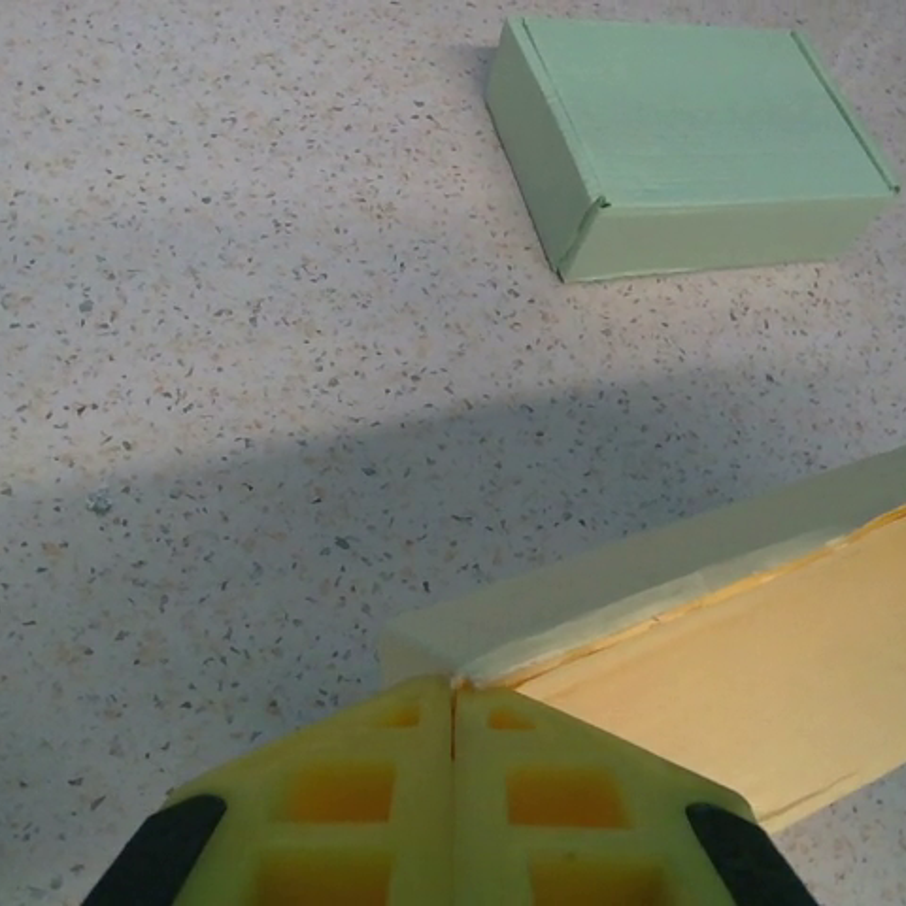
**What is the distance that the fingertips are from the paper box at pixel (x=791, y=640)? Roughly is fine.**
7 cm

**left or right of the gripper, the pale green box at pixel (x=669, y=150)?**
right

**how far forward must the claw go to be level with the pale green box at pixel (x=669, y=150)
Roughly is fine.**
24 cm

**How far up or down in the gripper frame must the TCP shift to be aligned with the pale green box at pixel (x=669, y=150)? Roughly is fine.**
up 5 cm

